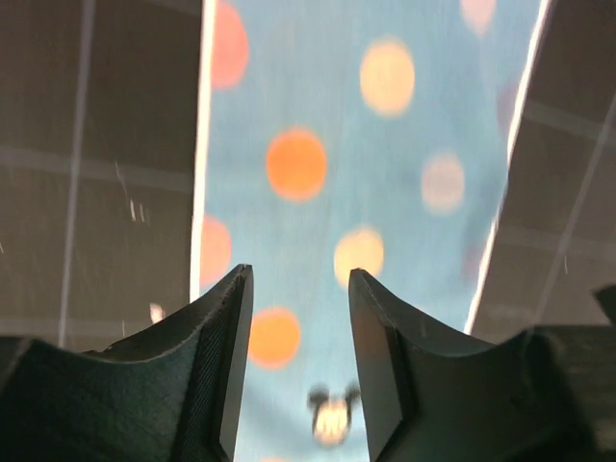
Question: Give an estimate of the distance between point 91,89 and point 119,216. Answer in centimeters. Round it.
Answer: roughly 8 cm

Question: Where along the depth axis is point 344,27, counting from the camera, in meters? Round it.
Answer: I'd say 0.25 m.

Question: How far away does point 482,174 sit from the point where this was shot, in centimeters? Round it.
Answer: Close to 32 cm.

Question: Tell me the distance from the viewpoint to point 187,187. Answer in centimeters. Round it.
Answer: The depth is 25 cm.

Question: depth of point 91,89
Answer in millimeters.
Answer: 219 mm from the camera.

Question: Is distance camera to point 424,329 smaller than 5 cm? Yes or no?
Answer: No

